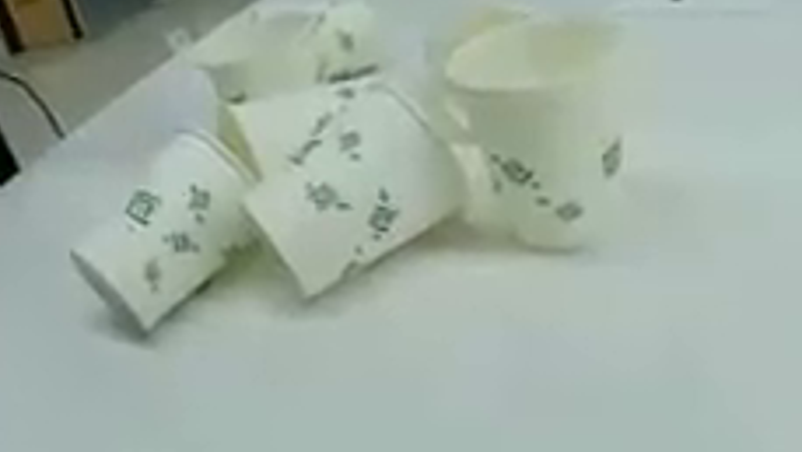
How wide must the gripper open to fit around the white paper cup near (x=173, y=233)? About 5.5 cm, judging by the image.
